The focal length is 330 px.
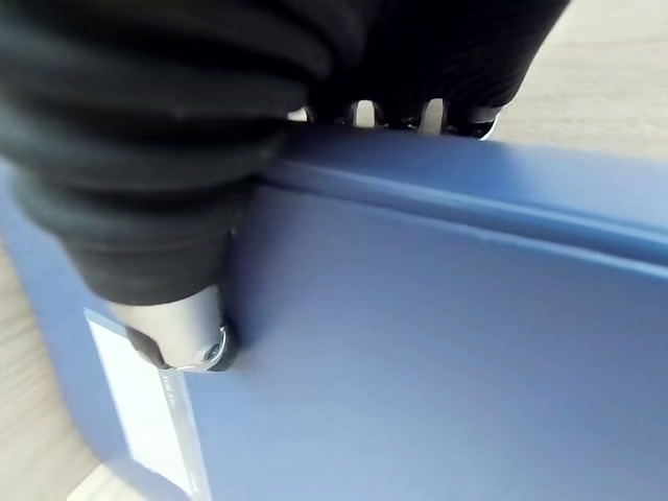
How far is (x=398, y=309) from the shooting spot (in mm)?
73

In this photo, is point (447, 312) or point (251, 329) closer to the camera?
point (447, 312)

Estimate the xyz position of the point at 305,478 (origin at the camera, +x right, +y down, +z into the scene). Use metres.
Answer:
(-0.005, 0.085, 0.132)

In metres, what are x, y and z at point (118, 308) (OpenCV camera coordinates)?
(-0.050, 0.010, 0.082)

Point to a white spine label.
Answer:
[136,416]

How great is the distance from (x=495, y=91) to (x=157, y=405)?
178mm

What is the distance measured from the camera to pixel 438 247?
64mm

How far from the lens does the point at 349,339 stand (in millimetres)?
83

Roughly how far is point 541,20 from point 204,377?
14.8cm

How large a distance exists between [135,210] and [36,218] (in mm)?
21

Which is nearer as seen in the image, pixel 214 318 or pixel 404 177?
pixel 404 177

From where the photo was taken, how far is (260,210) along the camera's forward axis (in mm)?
81

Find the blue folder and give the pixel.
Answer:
[438, 344]

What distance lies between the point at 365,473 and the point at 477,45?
0.13 metres

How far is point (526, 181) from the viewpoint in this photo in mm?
62

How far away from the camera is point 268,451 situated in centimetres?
12.4

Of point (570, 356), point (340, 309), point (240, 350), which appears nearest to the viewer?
point (570, 356)

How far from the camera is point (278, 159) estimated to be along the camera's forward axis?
0.245 ft

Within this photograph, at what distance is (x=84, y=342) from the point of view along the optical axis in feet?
0.54
